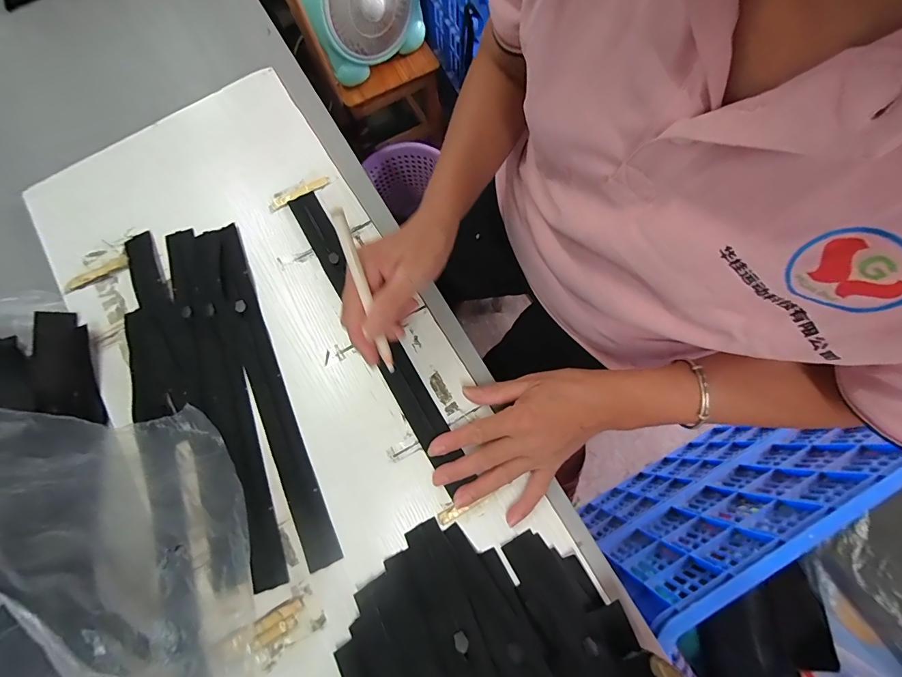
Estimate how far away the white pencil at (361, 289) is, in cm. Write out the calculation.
Opposite edges: (334, 208), (393, 372)
Real size across the line of sight ≈ 13.4 cm
Size in pixels = √((393 - 334)² + (372 - 208)²) = 174 px
Focal length ≈ 400 px
Depth = focal length × real size / size in pixels = 400 × 13.4 / 174 = 30.8 cm
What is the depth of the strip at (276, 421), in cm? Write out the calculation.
Opposite edges: (216, 231), (324, 566)
Real size across the line of sight ≈ 34.2 cm
Size in pixels = √((324 - 216)² + (566 - 231)²) = 352 px
Depth = focal length × real size / size in pixels = 400 × 34.2 / 352 = 38.9 cm
